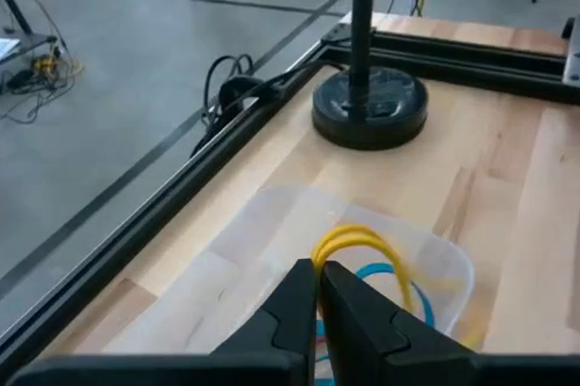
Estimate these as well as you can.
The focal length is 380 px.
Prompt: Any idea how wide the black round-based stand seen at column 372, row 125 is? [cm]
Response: 12

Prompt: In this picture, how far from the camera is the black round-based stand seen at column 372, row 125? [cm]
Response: 37

